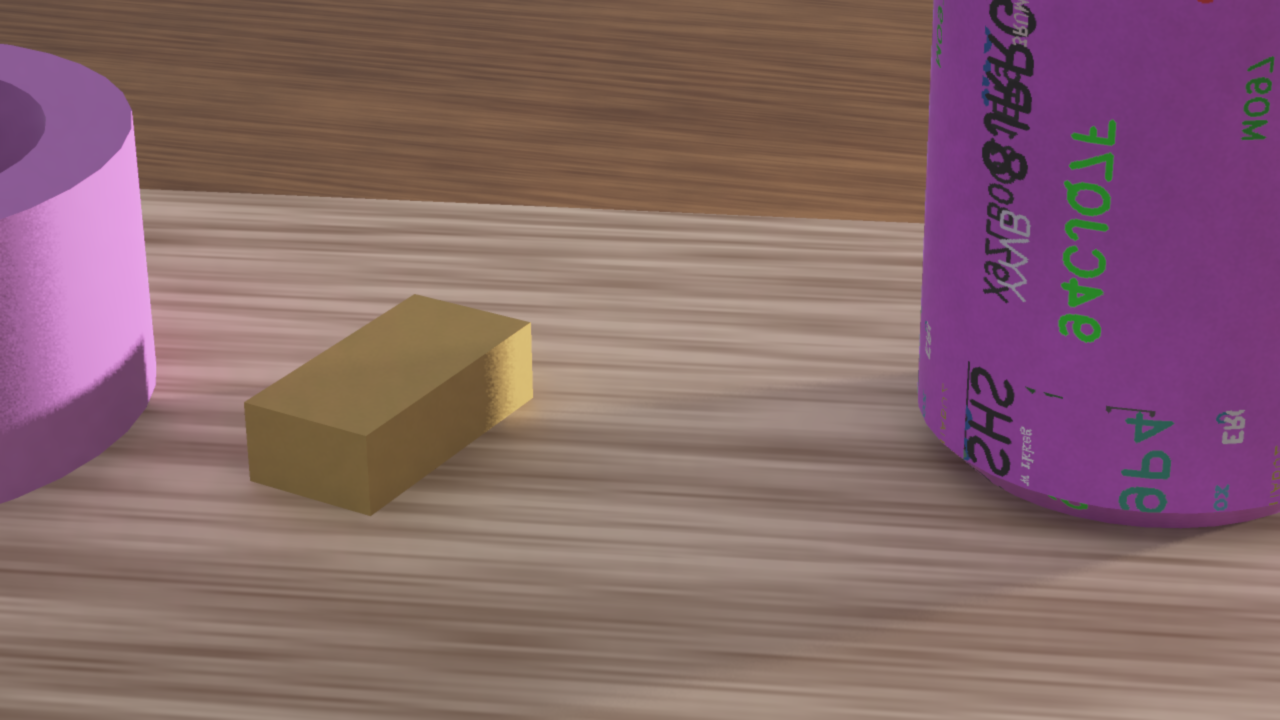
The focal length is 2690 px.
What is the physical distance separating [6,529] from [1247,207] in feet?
0.653

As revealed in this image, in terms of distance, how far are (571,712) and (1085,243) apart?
10.4cm

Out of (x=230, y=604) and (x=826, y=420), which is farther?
(x=826, y=420)

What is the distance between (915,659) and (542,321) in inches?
5.15

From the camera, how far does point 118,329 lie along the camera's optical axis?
45.0cm

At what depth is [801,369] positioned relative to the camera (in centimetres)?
47.8

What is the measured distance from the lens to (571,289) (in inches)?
20.07

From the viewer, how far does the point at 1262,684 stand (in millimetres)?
385

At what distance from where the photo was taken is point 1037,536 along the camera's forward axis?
42.4 cm

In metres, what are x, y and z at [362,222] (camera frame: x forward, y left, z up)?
(0.540, 0.056, 0.028)

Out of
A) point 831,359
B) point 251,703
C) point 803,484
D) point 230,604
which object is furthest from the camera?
point 831,359

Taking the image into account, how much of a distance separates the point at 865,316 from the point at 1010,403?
7.9 centimetres

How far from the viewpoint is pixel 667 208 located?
136.8 cm

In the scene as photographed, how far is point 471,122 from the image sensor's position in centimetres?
148.1

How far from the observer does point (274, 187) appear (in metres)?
1.398

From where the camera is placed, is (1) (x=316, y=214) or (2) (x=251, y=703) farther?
(1) (x=316, y=214)

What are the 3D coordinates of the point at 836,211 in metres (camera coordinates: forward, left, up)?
(1.363, -0.099, 0.075)

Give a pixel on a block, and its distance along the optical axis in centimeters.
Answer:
(388,403), 43.5 centimeters
